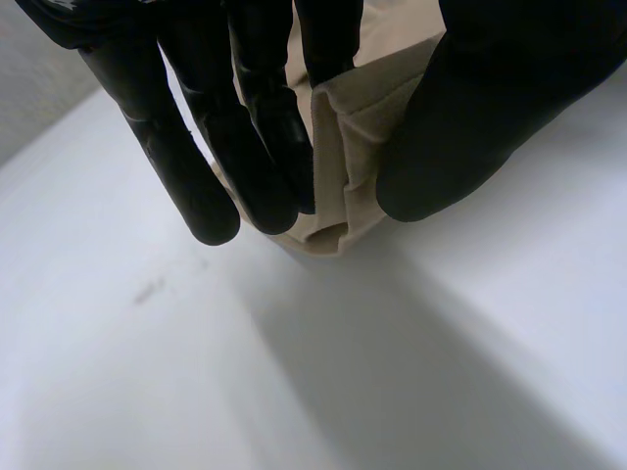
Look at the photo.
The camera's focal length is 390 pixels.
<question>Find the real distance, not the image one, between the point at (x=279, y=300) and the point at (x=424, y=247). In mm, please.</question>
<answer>roughly 94 millimetres</answer>
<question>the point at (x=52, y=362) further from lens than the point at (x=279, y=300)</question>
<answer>yes</answer>
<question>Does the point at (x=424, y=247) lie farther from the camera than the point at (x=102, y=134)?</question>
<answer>no</answer>
